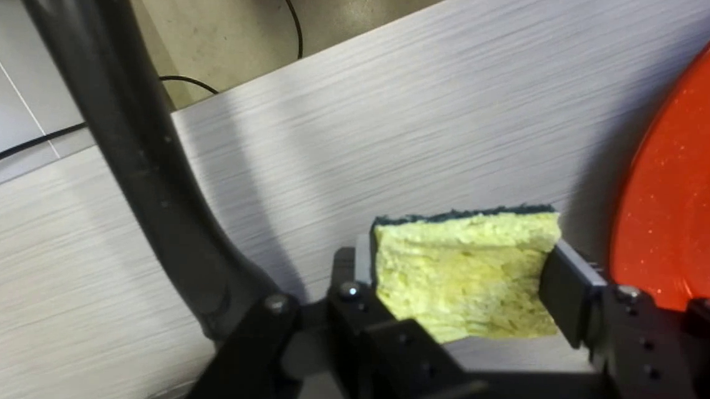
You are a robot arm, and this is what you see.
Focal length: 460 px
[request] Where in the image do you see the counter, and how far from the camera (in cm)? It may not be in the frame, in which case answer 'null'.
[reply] (406,128), 22.7 cm
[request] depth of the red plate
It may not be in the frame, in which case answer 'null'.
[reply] 21.6 cm
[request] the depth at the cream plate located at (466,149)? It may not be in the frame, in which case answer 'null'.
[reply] null
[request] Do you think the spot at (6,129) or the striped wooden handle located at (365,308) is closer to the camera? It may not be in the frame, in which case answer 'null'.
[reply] null
